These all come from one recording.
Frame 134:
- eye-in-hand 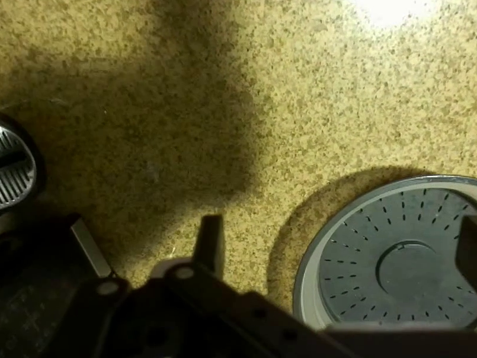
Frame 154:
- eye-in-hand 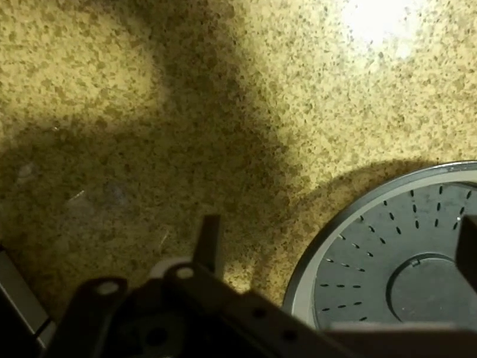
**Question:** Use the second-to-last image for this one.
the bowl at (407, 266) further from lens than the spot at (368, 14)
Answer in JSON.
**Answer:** {"value": true}

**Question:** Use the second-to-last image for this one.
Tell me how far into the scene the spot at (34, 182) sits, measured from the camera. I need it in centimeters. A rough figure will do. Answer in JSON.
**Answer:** {"value_cm": 44}

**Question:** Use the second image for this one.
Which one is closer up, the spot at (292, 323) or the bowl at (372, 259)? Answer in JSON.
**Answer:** {"value": "spot at (292, 323)"}

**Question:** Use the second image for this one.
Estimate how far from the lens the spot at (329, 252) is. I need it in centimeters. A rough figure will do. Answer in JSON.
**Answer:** {"value_cm": 38}

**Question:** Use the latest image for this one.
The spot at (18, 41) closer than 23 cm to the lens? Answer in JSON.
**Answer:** {"value": false}

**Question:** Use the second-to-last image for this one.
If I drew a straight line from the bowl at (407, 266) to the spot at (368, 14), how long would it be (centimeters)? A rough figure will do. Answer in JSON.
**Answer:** {"value_cm": 28}

